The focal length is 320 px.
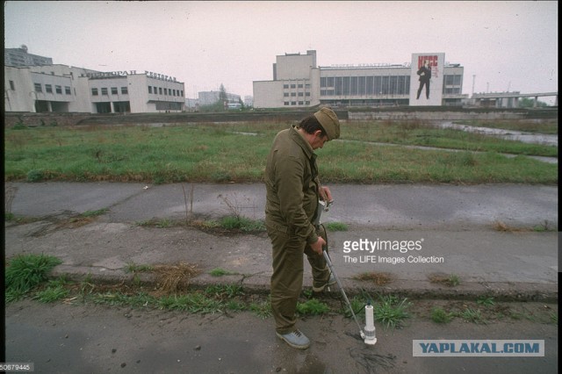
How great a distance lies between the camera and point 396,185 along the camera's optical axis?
7.04m

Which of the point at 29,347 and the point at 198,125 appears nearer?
the point at 29,347

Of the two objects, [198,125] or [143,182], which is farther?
[198,125]

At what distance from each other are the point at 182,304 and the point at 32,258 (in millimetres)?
1997

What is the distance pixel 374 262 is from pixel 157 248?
2732mm

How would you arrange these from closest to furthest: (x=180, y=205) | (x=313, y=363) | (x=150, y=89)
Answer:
(x=313, y=363) < (x=180, y=205) < (x=150, y=89)

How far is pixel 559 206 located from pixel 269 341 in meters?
2.25

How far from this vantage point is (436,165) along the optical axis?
851 centimetres

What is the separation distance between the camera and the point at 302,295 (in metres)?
3.24

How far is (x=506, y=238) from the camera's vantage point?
4375 millimetres

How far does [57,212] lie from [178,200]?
2068mm

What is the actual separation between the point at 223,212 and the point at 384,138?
39.7 feet

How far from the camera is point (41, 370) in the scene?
2340mm

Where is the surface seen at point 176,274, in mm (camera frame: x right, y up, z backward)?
(-1116, -937, -3465)

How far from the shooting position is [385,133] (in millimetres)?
18562

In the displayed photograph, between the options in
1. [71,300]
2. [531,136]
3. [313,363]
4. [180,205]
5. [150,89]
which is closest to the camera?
[313,363]

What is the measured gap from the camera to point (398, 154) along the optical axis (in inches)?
408

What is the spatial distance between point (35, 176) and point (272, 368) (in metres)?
8.66

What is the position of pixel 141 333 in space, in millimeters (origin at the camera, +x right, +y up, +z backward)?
(-1173, -1233, -2725)

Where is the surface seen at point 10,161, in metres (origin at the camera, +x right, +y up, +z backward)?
(-8.74, 0.81, -10.43)

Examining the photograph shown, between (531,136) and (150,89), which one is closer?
(531,136)

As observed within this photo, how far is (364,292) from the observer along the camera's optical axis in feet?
10.5

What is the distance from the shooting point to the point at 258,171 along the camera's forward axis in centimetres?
789
